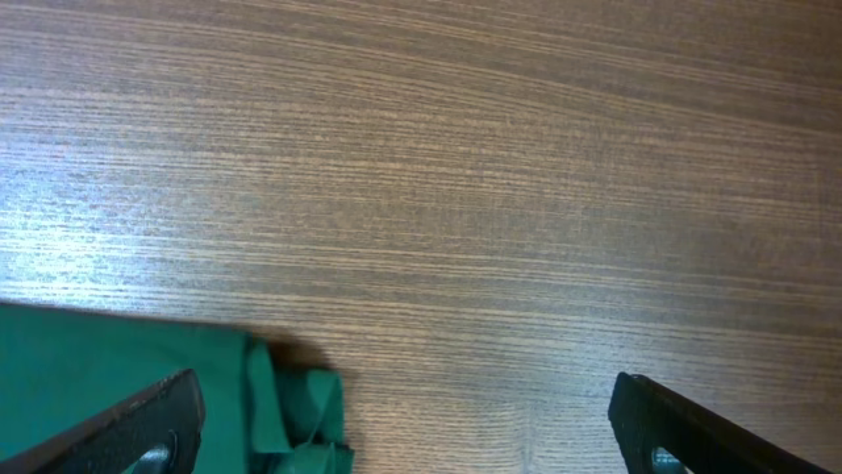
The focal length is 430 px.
From the tips of the fingers, how far is it to the green fabric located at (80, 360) (centimetres)? Reply in plain English. Answer: It's 18.2 centimetres.
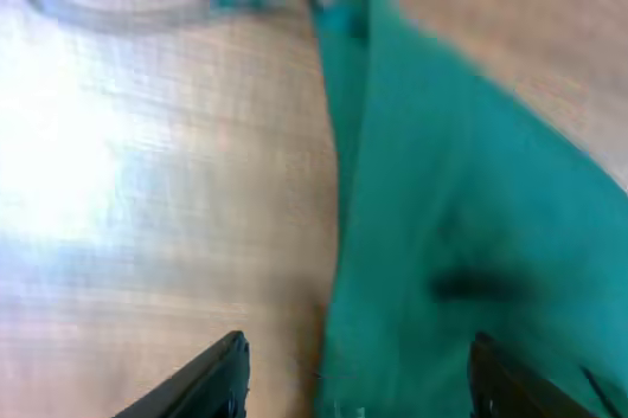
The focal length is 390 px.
From the tips of the fingers, how far is it to the green fabric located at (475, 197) (centimetres)? Reply in plain English. Answer: It's 11.6 centimetres.
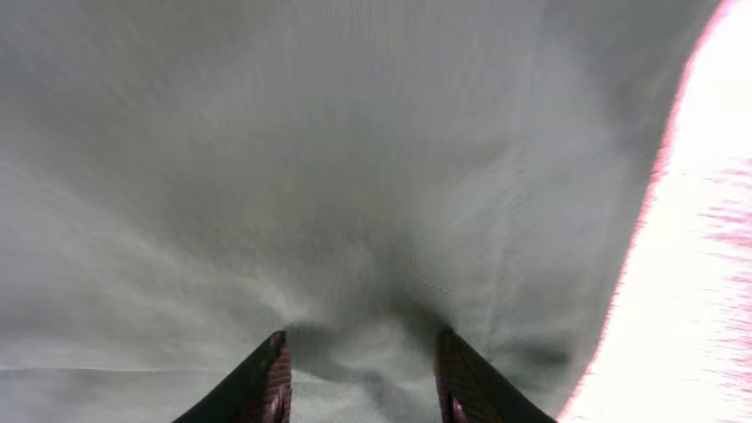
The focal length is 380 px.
From the tips of the fingers, how far is it to the fabric located at (343, 170) (centimetres)? Reply in plain English. Answer: It's 4.5 centimetres.
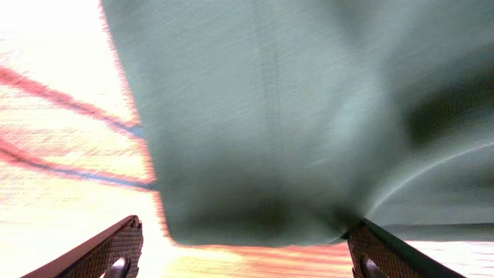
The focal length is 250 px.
From the tips of the fingers, how far is it to the green fabric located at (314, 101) (centimetres)? Reply in plain English. Answer: It's 5.3 centimetres.
